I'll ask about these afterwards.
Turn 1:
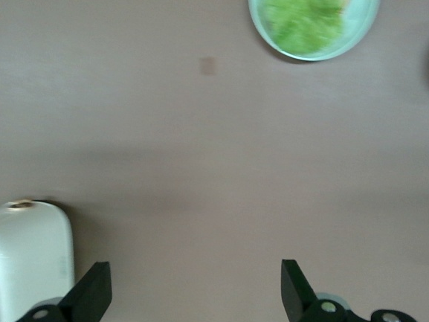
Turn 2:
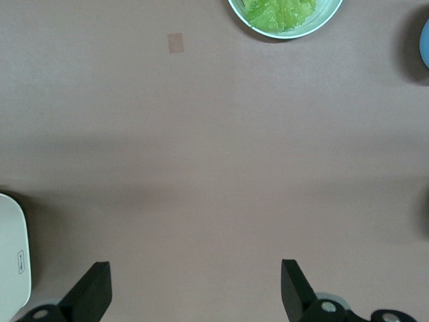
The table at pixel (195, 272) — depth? Depth: 56.0 centimetres.
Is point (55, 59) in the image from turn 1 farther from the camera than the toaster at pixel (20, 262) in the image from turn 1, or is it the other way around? Point (55, 59) in the image from turn 1, I'd say.
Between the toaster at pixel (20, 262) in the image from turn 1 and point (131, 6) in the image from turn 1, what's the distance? Around 44.5 centimetres.
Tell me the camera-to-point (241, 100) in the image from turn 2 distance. 49.1 centimetres or so.
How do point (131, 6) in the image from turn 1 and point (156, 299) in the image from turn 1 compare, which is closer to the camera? It looks like point (131, 6) in the image from turn 1 is nearer.
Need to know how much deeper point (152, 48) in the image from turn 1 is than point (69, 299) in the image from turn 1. Something like 38.1 centimetres.
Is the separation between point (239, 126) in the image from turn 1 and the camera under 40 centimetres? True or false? False.
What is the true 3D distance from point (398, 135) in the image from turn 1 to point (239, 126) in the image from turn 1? 28.3 centimetres or so.
